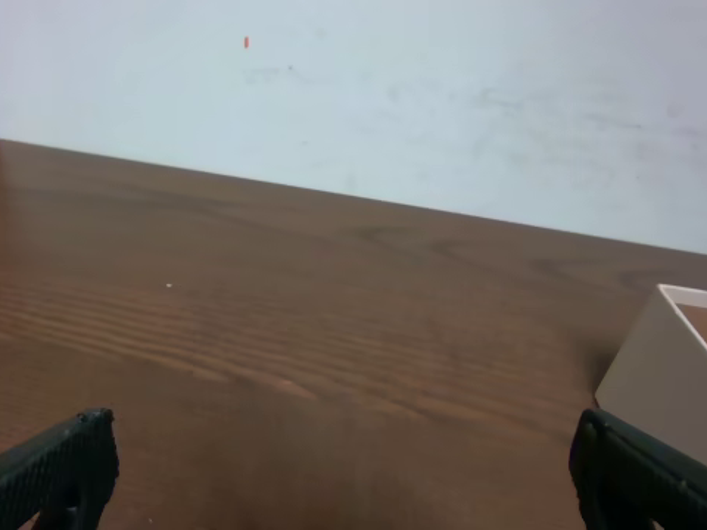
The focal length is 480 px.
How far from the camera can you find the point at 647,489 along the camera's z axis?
0.227ft

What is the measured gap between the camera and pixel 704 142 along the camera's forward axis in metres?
0.537

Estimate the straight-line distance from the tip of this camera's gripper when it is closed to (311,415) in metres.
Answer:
0.225

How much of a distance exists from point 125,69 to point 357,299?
407 mm

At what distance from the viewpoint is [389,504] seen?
264 mm

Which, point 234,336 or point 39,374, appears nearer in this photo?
point 39,374

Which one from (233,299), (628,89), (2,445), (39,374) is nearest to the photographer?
(2,445)

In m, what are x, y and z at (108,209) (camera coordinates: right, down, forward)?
(-0.263, -0.059, 0.504)

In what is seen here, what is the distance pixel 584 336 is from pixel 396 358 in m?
0.180

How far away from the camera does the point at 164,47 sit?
0.546m

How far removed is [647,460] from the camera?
0.073 m

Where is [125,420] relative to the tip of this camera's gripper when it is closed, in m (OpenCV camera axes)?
(-0.135, 0.061, 0.190)

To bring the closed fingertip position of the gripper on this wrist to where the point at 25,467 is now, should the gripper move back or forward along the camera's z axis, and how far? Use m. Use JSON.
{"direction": "back", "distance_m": 0.023}

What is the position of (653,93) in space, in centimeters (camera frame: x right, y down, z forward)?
(32.0, -18.4, 51.7)

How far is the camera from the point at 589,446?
8.6 cm

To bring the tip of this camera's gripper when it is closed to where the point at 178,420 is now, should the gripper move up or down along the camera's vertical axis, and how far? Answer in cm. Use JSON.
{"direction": "down", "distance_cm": 6.2}

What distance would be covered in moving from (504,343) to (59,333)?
345mm

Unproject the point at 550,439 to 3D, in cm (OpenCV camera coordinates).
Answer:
(13.1, 11.6, 32.0)

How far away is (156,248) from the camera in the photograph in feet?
1.483

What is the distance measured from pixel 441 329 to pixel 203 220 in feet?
0.914

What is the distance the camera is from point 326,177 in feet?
1.989

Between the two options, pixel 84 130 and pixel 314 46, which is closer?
pixel 314 46

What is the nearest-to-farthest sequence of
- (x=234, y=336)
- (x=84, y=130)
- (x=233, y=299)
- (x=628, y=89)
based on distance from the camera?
(x=234, y=336) → (x=233, y=299) → (x=628, y=89) → (x=84, y=130)

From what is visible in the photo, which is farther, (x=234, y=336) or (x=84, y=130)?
(x=84, y=130)

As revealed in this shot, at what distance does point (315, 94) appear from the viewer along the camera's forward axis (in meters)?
0.555

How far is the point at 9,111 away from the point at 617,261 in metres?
0.782

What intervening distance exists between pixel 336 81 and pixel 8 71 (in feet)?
1.359
